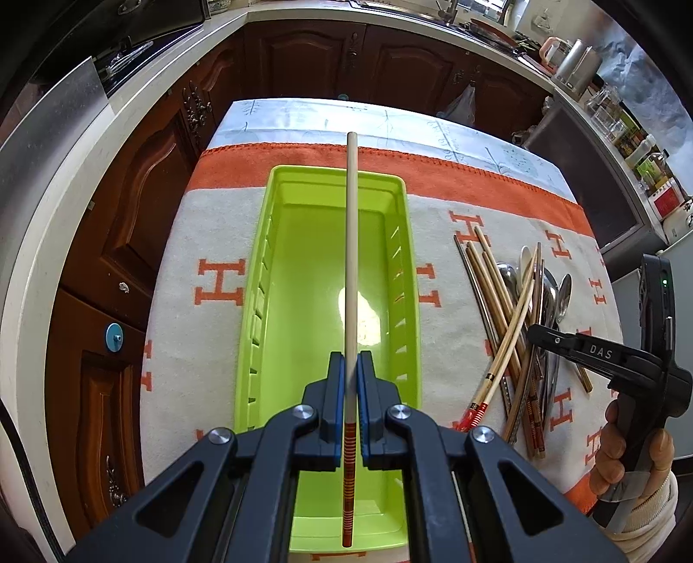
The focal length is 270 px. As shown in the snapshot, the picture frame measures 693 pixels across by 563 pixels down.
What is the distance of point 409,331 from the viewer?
0.602 ft

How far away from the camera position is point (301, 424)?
74 mm

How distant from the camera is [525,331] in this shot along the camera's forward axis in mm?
237

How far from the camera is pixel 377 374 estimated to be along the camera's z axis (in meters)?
0.206

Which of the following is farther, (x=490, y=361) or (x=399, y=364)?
(x=490, y=361)

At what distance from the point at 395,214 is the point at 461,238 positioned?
0.091m

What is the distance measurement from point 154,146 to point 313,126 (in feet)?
0.839

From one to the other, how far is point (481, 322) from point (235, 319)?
22.9 cm

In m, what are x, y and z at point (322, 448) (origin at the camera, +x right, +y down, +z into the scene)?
(-0.007, 0.046, 0.069)

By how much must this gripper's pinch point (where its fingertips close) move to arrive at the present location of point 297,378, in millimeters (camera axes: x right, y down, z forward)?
(-36, 31, 67)

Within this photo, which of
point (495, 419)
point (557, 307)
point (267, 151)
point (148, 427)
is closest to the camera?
point (148, 427)

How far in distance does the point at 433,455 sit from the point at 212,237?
0.249m

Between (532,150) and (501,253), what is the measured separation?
0.917 metres

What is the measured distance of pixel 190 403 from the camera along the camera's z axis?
178 millimetres

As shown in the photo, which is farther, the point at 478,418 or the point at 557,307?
the point at 557,307

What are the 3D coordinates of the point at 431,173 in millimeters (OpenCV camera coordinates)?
(111, -154, 302)

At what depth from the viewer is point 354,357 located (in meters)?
0.115

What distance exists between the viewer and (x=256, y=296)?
185 millimetres

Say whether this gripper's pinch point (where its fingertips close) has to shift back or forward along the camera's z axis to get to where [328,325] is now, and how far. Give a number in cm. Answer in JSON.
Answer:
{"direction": "forward", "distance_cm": 8.5}

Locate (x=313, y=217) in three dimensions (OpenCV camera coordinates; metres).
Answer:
(-0.030, -0.075, 0.250)

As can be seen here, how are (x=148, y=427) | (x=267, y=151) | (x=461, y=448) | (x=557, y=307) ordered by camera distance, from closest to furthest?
(x=461, y=448) → (x=148, y=427) → (x=557, y=307) → (x=267, y=151)

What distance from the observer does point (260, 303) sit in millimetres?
195

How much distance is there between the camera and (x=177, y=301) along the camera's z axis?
0.672 feet

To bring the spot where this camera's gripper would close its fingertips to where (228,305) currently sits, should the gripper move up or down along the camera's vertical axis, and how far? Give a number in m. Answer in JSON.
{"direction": "up", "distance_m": 0.025}

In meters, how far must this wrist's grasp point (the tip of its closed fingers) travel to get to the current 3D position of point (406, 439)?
0.063

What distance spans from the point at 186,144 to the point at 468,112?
2.958 ft

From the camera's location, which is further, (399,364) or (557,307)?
(557,307)
